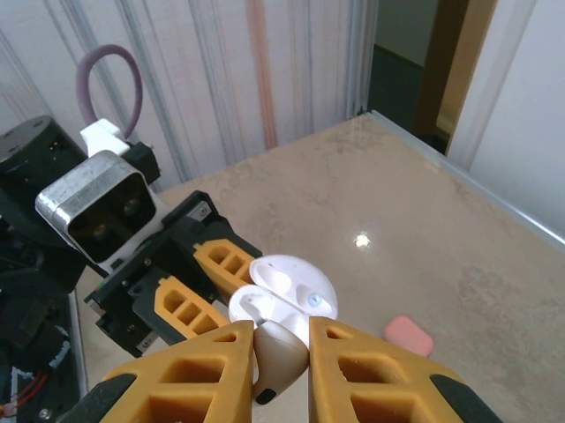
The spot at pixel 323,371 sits 0.065 m from the camera.
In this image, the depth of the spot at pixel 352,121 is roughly 0.853 m.
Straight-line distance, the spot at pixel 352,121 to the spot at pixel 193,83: 0.388 m.
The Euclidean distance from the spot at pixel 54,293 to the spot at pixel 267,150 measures 0.649 m.
